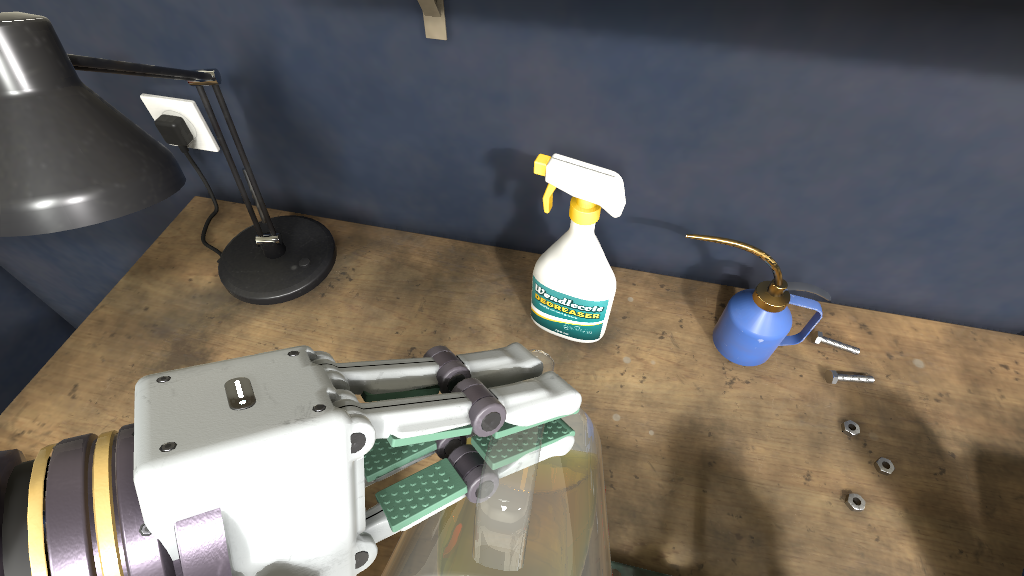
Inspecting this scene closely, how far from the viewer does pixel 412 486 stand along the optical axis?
21.9 centimetres

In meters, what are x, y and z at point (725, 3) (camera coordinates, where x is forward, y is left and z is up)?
(0.483, -0.199, 0.266)

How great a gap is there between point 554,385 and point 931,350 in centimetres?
71.6

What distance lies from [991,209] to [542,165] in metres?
0.516

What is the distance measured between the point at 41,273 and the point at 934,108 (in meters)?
1.755

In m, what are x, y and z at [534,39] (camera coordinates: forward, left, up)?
(0.549, -0.024, 0.264)

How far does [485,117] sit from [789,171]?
0.366m

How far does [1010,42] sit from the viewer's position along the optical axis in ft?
1.500

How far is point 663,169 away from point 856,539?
1.513ft

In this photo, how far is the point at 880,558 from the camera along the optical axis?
1.777 ft

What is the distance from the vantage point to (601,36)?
0.531 meters

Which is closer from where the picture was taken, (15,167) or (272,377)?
(272,377)

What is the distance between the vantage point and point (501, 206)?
2.460 feet

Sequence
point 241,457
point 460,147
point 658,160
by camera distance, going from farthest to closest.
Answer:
point 460,147 > point 658,160 > point 241,457

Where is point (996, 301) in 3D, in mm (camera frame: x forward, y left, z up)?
(684, -640, -18)

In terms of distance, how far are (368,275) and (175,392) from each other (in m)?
0.615

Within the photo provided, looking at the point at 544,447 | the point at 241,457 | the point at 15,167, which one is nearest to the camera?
the point at 241,457

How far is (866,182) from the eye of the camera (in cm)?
59.2

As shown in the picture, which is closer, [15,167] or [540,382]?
[540,382]

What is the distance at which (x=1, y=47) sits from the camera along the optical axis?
32.1 centimetres

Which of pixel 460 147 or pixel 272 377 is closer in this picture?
pixel 272 377

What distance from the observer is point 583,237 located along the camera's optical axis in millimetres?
568

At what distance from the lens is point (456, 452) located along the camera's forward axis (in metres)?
0.232
